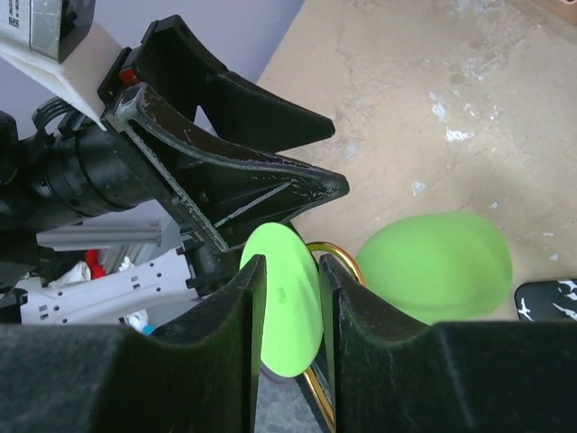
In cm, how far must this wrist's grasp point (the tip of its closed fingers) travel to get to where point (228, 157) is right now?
5.8

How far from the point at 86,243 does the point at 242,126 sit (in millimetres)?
634

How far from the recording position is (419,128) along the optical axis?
41.5 centimetres

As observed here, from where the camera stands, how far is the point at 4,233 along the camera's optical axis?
0.212 m

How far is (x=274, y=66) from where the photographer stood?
0.578 m

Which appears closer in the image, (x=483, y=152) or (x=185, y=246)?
(x=483, y=152)

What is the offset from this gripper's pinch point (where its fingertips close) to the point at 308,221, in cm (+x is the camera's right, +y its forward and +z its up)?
(2.2, 38.1, 1.6)

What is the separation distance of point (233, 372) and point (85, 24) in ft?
0.544

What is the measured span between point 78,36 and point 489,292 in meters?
0.389

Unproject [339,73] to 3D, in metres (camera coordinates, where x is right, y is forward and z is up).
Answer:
(0.063, 0.491, 0.206)

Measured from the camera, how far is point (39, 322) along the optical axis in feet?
1.328

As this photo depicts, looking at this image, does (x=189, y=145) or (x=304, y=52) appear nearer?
(x=189, y=145)

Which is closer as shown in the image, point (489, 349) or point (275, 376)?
point (489, 349)

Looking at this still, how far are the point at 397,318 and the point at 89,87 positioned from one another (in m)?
0.157

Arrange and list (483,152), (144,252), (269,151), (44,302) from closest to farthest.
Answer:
1. (269,151)
2. (483,152)
3. (44,302)
4. (144,252)

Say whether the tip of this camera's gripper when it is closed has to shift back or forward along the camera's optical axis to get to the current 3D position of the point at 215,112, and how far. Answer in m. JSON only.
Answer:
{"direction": "forward", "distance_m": 0.081}

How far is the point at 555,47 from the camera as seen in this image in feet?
1.073

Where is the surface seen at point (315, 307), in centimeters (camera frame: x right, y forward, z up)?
(0.9, 15.4, -3.7)

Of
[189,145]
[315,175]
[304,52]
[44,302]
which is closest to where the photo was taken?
[189,145]

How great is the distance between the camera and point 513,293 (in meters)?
0.350

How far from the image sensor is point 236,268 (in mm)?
475

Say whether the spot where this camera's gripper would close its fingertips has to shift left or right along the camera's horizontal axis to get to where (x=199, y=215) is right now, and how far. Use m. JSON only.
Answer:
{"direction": "left", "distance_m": 0.048}

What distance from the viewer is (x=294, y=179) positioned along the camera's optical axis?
0.632ft

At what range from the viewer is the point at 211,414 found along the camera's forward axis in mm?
63

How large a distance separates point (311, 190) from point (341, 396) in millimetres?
132

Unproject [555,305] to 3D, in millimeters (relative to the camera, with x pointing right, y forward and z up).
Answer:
(233, 312, -75)

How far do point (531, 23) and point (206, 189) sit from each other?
36.1 cm
